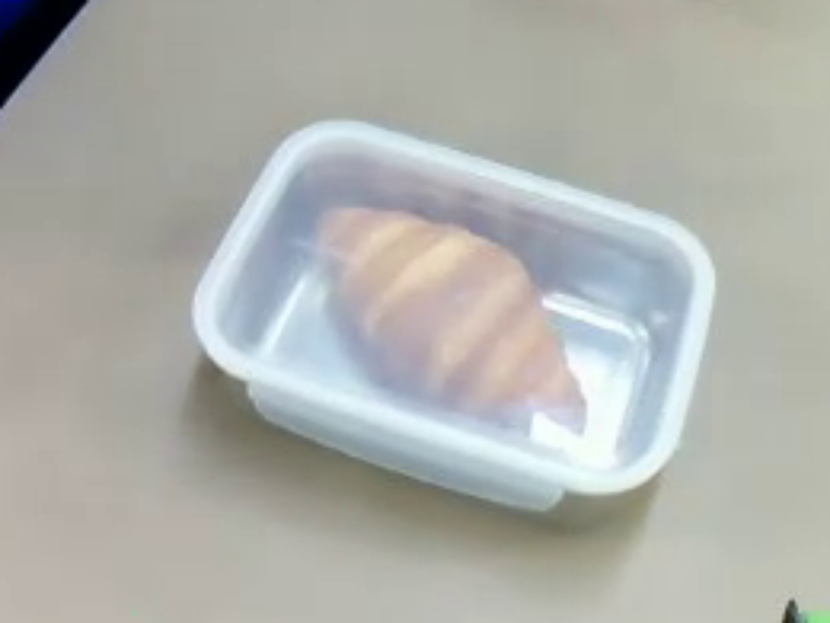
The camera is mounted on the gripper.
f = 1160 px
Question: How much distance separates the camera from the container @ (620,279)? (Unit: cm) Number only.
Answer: 50.4

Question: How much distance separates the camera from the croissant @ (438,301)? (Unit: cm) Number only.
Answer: 47.2

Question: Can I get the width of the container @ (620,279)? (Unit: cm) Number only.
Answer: 13.4

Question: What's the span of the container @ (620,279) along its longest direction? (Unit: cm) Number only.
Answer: 19.8

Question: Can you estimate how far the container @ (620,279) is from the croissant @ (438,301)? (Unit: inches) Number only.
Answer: 3.4

